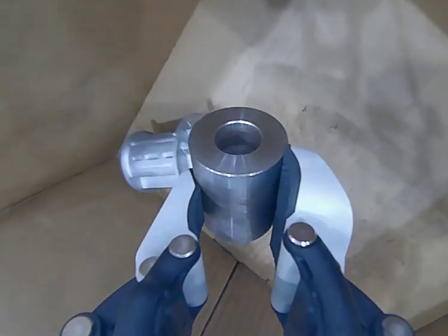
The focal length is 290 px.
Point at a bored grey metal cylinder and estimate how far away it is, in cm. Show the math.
Position in the image: (236, 146)
Edge pixels: (220, 238), (244, 107)
Span in pixels = sqrt((244 - 220)^2 + (238 - 107)^2) = 133 px
Actual span ≈ 5.7 cm
Depth = focal length * actual span / span in pixels = 290 * 5.7 / 133 = 12.4 cm
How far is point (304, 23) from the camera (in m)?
0.179
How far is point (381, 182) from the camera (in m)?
0.199
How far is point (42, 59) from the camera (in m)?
0.120
